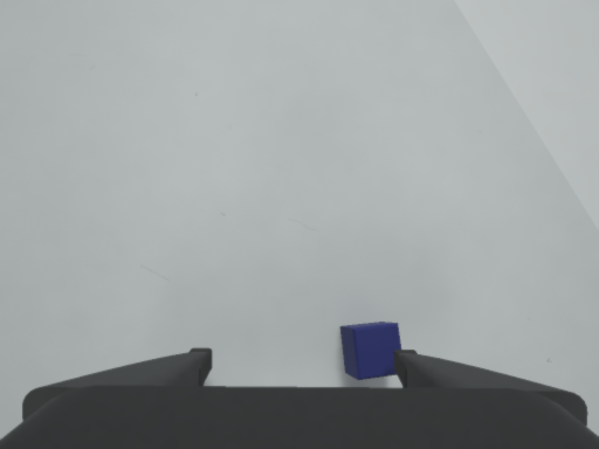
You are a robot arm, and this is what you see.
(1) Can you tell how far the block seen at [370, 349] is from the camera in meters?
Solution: 0.147
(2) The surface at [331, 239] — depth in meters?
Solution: 0.174
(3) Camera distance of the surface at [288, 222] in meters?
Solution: 0.173
